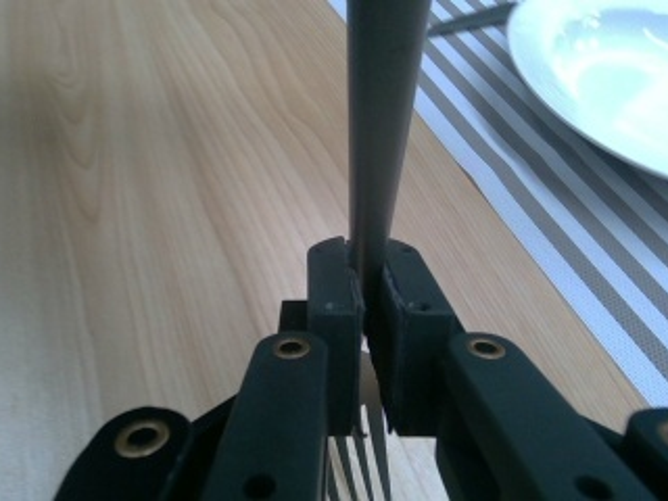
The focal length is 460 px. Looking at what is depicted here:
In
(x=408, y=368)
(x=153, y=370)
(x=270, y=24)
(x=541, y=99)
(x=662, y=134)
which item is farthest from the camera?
(x=270, y=24)

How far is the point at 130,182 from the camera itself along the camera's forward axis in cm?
24.7

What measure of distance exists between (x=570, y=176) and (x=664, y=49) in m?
0.147

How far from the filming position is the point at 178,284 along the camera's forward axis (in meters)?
0.211

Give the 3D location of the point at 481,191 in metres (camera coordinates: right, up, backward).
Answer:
(0.081, 0.033, -0.252)

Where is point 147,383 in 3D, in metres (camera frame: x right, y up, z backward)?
(-0.077, -0.055, -0.184)

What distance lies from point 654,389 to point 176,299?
0.210 meters

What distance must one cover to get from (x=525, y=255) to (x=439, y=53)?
0.174 meters

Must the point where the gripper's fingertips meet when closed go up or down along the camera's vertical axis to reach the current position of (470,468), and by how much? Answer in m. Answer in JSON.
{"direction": "down", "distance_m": 0.025}

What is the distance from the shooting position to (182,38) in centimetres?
32.7

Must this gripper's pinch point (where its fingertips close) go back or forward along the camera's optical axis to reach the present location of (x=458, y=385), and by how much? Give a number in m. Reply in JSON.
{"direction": "back", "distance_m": 0.046}

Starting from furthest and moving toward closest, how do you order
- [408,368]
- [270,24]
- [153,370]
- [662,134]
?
1. [270,24]
2. [662,134]
3. [153,370]
4. [408,368]

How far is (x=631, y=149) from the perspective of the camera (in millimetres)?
228

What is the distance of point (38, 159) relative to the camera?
0.828 ft

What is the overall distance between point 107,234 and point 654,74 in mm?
357

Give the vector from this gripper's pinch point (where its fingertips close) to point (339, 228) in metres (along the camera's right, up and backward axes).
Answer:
(-0.002, 0.018, -0.121)

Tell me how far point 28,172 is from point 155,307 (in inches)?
4.78

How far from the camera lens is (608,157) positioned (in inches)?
10.68

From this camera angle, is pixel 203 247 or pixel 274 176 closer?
pixel 203 247

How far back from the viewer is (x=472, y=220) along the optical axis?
240 millimetres

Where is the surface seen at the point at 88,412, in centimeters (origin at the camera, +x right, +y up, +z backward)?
(-9.8, -6.5, -17.7)

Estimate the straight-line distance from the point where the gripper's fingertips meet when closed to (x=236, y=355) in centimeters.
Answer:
10.1

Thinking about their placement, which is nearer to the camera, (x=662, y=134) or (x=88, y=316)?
(x=88, y=316)

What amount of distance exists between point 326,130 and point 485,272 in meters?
0.127

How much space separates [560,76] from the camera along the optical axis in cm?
28.9

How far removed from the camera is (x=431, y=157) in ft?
0.871

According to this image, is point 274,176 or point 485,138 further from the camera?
point 485,138
